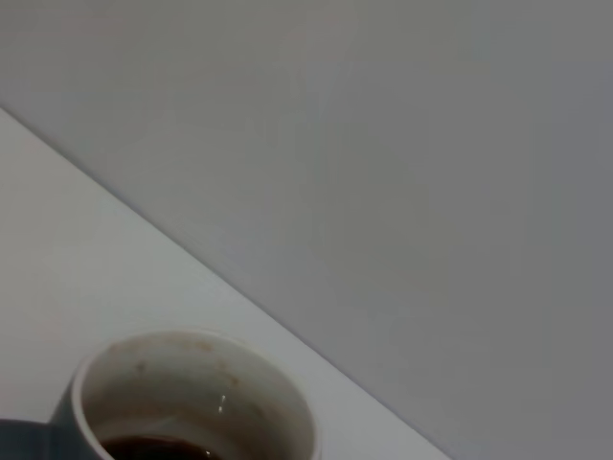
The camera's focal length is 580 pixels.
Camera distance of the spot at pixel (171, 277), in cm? 42 centimeters
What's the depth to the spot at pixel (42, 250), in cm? 39 centimeters
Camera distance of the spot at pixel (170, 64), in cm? 43 centimeters
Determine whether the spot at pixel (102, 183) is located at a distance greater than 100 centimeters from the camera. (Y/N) N
